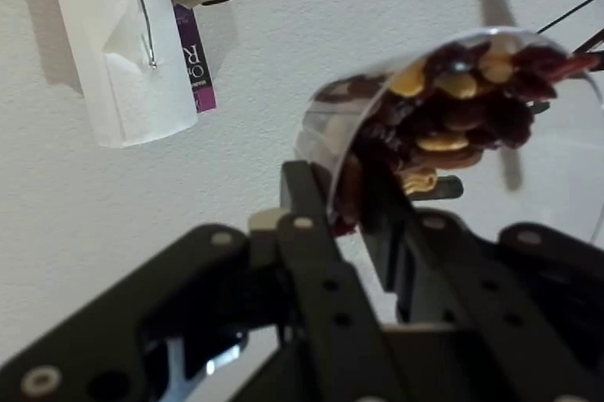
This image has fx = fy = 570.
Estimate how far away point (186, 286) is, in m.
0.104
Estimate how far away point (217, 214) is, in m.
1.018
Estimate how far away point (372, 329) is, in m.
0.087
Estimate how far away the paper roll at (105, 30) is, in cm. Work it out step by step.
Actual span ≈ 13.9 cm
Endpoints: (68, 40), (173, 13)
Apparent span = sqrt((173 - 68)^2 + (40 - 13)^2) = 108 px
Depth = focal length * actual span / apparent span = 570 * 13.9 / 108 = 73.4 cm
